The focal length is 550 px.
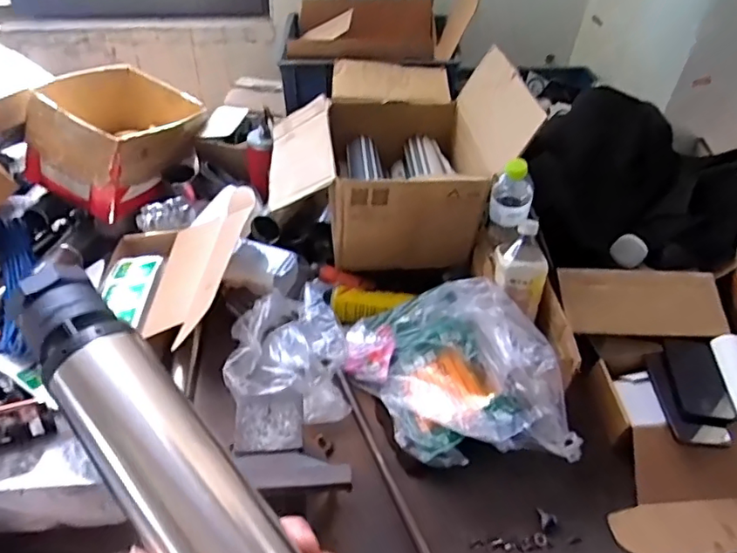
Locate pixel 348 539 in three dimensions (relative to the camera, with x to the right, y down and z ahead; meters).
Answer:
(-0.029, 0.372, 0.774)

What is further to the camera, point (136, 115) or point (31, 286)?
point (136, 115)

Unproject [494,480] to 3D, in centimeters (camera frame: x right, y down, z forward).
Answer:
(19.1, 31.0, 83.9)

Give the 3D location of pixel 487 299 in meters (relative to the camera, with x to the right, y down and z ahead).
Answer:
(0.178, 0.035, 0.830)

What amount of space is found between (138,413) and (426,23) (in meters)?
1.331

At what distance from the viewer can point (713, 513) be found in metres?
0.817

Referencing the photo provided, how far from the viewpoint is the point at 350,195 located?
913 millimetres

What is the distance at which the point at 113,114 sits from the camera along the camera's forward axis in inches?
53.32

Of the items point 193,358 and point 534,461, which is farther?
point 193,358

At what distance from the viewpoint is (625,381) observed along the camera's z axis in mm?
909

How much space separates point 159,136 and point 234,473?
102.3cm

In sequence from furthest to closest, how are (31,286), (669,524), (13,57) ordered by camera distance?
(13,57) > (669,524) > (31,286)

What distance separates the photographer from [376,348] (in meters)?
0.926

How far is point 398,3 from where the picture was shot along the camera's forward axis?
4.744ft

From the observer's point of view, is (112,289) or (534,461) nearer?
(534,461)

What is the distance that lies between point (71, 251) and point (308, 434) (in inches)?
27.54

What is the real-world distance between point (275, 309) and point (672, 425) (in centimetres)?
65.5

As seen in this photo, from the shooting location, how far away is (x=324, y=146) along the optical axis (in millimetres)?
982

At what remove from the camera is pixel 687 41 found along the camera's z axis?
1.383 metres

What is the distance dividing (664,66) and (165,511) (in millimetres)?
1632

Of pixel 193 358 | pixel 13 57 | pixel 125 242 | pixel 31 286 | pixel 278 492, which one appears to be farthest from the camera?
pixel 13 57

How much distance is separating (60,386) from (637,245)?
3.111ft

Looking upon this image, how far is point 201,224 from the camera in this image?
1.101m
